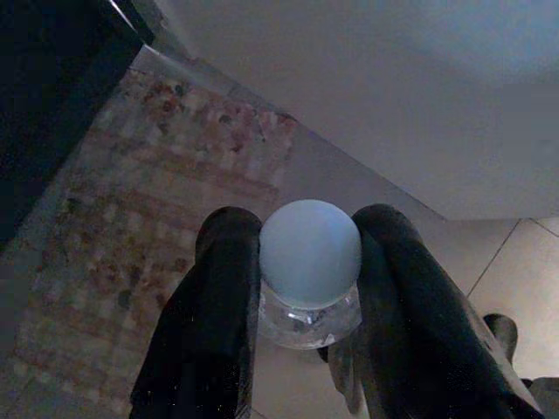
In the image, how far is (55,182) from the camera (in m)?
0.687

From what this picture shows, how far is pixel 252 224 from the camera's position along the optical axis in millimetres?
89

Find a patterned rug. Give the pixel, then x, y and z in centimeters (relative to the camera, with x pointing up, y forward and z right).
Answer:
(131, 236), at (-5.3, 67.2, -28.6)

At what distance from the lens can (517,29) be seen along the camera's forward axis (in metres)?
0.194

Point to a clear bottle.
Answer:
(310,262)

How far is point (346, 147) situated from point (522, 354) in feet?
1.595

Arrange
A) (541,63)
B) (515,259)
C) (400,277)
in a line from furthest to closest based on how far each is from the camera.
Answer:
(515,259) > (541,63) > (400,277)

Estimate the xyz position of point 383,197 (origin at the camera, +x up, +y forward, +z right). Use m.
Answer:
(0.020, 0.648, 0.186)

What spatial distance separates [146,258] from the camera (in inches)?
26.29

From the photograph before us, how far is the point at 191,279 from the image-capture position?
69mm

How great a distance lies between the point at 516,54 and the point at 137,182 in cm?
62.8

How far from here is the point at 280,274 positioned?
85mm

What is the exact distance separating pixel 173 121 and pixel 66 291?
38.5 cm

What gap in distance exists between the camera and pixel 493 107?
0.268m

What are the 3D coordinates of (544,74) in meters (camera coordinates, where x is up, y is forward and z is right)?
(0.081, 0.211, 0.158)

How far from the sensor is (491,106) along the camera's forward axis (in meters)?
0.269

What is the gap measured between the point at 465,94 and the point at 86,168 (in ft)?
2.179

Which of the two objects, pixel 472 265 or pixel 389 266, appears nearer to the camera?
pixel 389 266

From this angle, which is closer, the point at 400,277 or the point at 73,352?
the point at 400,277
